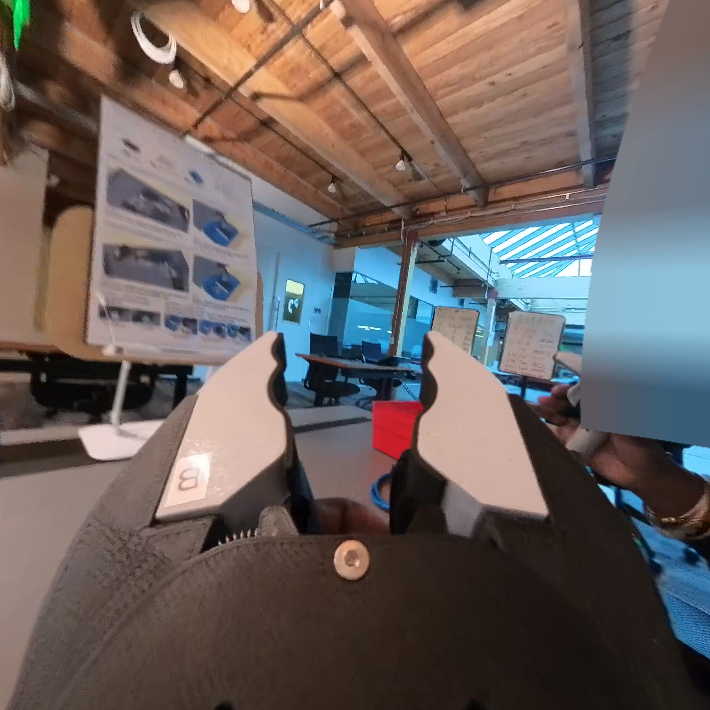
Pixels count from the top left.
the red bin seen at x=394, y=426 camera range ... 62 cm.
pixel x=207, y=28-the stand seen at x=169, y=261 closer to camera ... The stand seen at x=169, y=261.
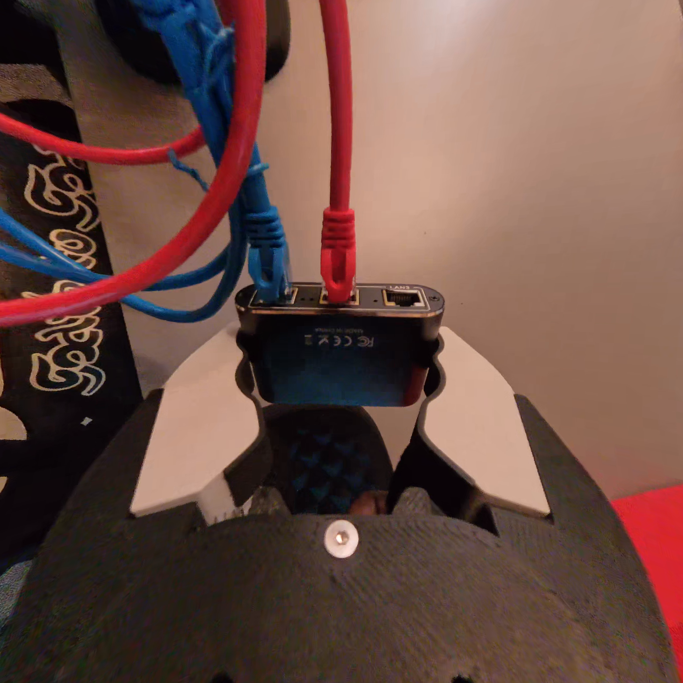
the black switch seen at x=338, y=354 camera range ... 11 cm.
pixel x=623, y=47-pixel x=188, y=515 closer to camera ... Pixel x=188, y=515.
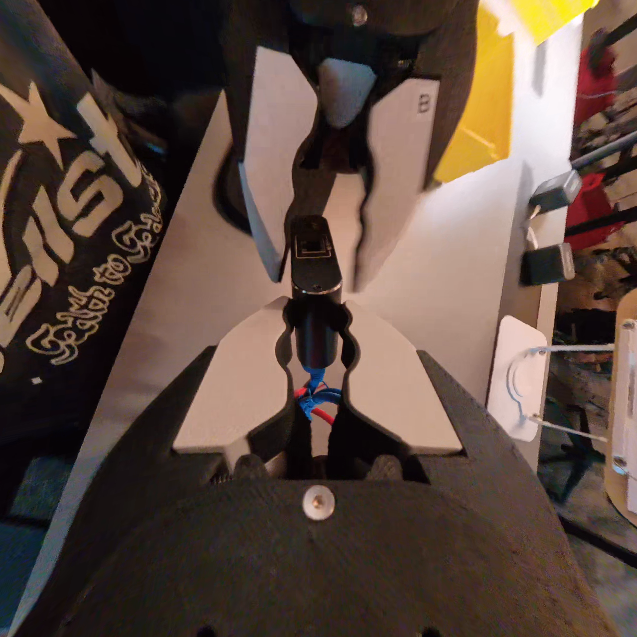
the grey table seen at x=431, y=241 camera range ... 45 cm.
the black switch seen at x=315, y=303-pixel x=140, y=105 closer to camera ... The black switch seen at x=315, y=303.
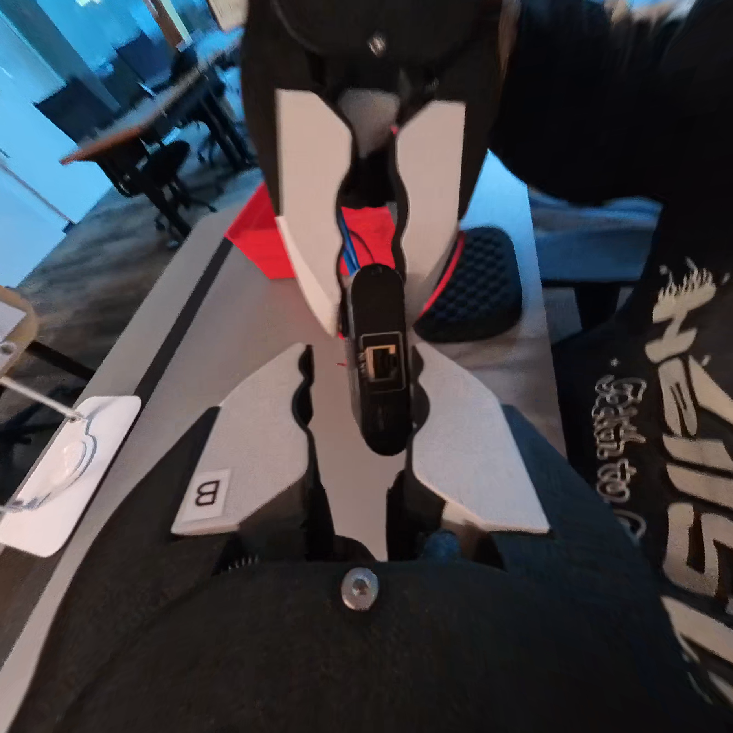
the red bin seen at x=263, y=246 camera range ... 48 cm.
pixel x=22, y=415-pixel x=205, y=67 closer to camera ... Pixel x=22, y=415.
